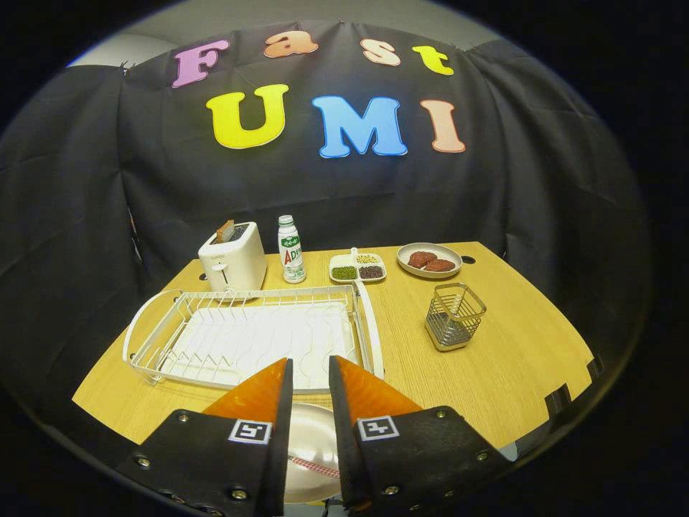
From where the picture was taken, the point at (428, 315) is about 42cm away.
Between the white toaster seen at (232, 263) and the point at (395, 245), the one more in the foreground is the white toaster seen at (232, 263).
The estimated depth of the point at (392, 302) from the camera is 51cm.
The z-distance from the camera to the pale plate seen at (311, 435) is 22cm.
